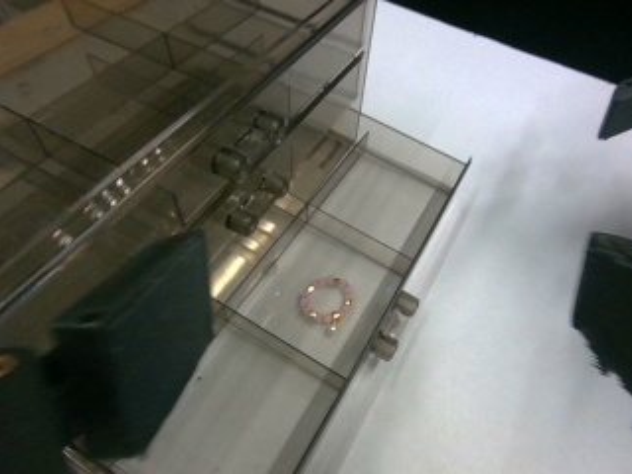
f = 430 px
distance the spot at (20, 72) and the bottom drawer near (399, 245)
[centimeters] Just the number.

20.4

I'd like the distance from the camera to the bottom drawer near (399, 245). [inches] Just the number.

9.6

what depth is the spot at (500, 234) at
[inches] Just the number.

9.9

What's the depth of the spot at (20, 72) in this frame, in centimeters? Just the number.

20.9

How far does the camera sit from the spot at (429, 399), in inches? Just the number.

7.7

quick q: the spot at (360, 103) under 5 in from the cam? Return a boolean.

False

